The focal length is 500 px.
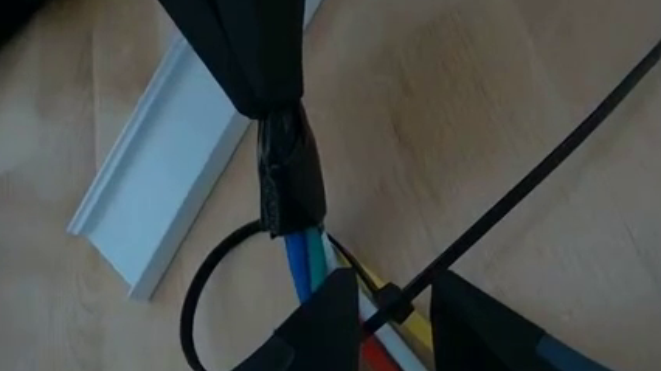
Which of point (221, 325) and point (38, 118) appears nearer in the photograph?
point (221, 325)

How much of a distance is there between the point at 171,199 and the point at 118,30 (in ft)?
0.344

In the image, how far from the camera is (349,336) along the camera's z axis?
0.080m

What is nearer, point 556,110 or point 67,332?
point 556,110

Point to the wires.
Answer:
(396, 351)

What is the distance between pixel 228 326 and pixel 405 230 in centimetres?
6.6

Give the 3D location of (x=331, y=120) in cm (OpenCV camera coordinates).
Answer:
(0.0, -2.1, 16.2)

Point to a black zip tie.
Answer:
[556, 157]

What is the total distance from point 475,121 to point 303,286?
0.064 meters

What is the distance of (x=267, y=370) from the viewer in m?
0.063

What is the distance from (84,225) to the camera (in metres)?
0.204

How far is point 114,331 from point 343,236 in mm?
98

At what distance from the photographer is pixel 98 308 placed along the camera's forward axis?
191 millimetres

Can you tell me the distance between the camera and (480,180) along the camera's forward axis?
132mm

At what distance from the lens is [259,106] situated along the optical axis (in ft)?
0.369

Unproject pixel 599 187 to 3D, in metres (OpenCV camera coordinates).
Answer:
(0.065, 0.000, 0.120)

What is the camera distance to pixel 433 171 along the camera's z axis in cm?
13.9

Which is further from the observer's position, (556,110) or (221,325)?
(221,325)

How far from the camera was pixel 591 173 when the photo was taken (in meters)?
0.121
